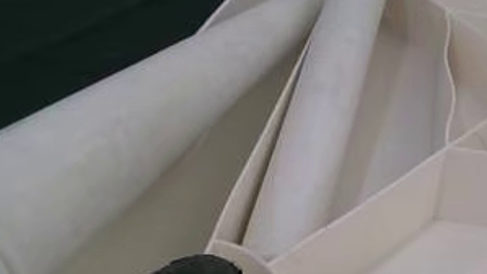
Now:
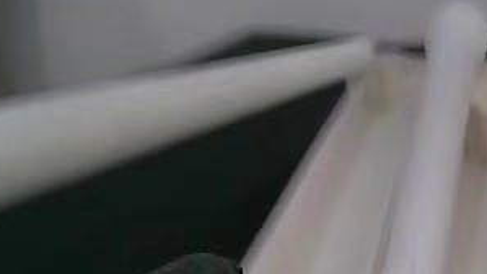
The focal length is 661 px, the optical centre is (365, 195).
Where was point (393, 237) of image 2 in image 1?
[298, 86]
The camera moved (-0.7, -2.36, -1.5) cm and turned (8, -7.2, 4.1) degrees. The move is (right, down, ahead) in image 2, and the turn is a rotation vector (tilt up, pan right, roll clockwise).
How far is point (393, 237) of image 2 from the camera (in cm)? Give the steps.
Same point in image 1: (298, 86)
Lens distortion: small
Without the rotation = (298, 86) rotated by (-8, 7.2, -4.1) degrees = (377, 182)
Shift in y = 182 − 237 = -55 px
Pixels from centre = 182 − 195 = -13 px
Depth = (focal length × move down − pixels from centre × move ahead) / shift = (661 × (-2.36) − (-13) × (-1.5)) / (-55) = (-1559.96 − 19.5) / (-55) = -1579.46 / (-55) = 28.7 cm
